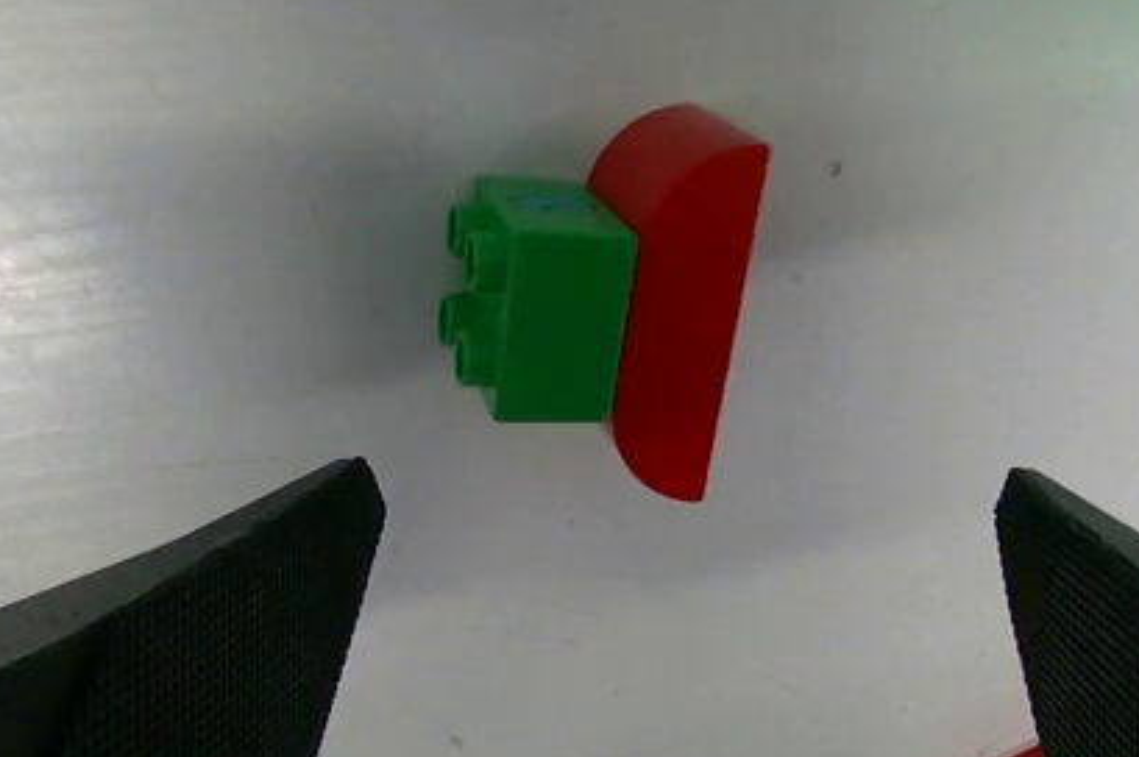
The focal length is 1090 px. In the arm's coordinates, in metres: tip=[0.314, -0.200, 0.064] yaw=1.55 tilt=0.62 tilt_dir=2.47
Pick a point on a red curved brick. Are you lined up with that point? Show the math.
Red curved brick: at (689, 304)
Where the gripper would land, going straight down: (620, 400)
Error right in the picture ≈ 0.012 m
Error up in the picture ≈ 0.014 m
Picture right, in the arm's axes = (cos(yaw), sin(yaw)) = (cos(1.55), sin(1.55)) = (0.021, 1.000)
Picture up, in the arm's axes = (-sin(yaw), cos(yaw)) = (-1.000, 0.021)
Move = error right × picture right + error up × picture up = 0.012 × (0.021, 1.000) + 0.014 × (-1.000, 0.021) = (-0.014, 0.012) m
New position = tip + move = (0.314, -0.200) + (-0.014, 0.012) = (0.300, -0.188) m
Distance to move = √((-0.014)² + 0.012²) = 0.018 m
Lined up (within 0.02 m)? 0.018 < 0.02, so yes
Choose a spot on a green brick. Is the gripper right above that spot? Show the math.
Green brick: at (536, 296)
Where the gripper would land, going straight down: (620, 400)
Error right in the picture ≈ -0.012 m
Error up in the picture ≈ 0.019 m
Picture right, in the arm's axes = (cos(yaw), sin(yaw)) = (cos(1.55), sin(1.55)) = (0.021, 1.000)
Picture up, in the arm's axes = (-sin(yaw), cos(yaw)) = (-1.000, 0.021)
Move = error right × picture right + error up × picture up = -0.012 × (0.021, 1.000) + 0.019 × (-1.000, 0.021) = (-0.019, -0.012) m
New position = tip + move = (0.314, -0.200) + (-0.019, -0.012) = (0.295, -0.212) m
Distance to move = √((-0.019)² + (-0.012)²) = 0.022 m
Lined up (within 0.02 m)? 0.022 ≥ 0.02, so no
